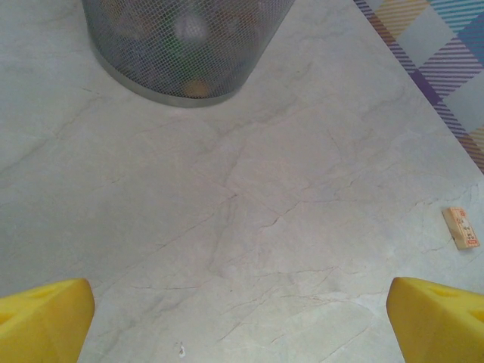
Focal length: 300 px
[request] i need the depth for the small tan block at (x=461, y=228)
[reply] About 42.3 cm.
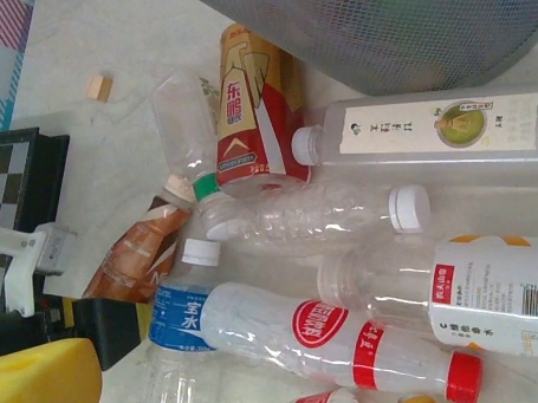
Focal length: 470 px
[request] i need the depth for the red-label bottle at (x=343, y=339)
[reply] About 30.6 cm.
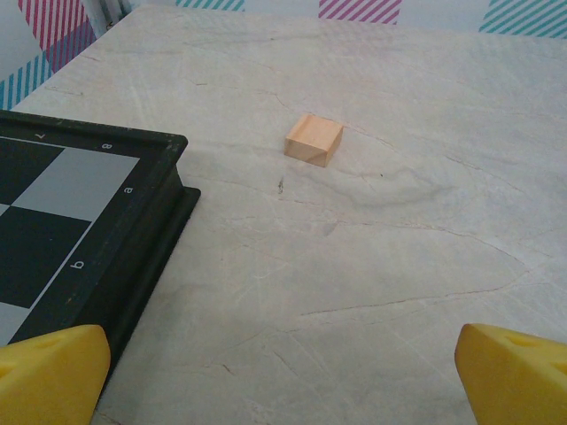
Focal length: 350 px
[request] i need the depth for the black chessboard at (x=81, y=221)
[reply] About 14.3 cm.
